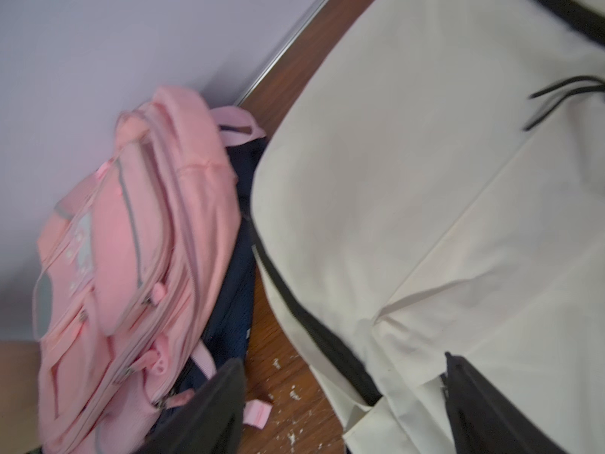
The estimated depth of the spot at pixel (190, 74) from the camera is 35.2 centimeters.
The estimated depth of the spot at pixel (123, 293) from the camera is 30.7 centimeters.
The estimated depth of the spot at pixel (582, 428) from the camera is 16.0 centimeters.
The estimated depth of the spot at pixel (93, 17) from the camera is 29.3 centimeters.
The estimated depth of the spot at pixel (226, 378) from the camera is 8.4 centimeters.
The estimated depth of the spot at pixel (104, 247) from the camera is 33.4 centimeters.
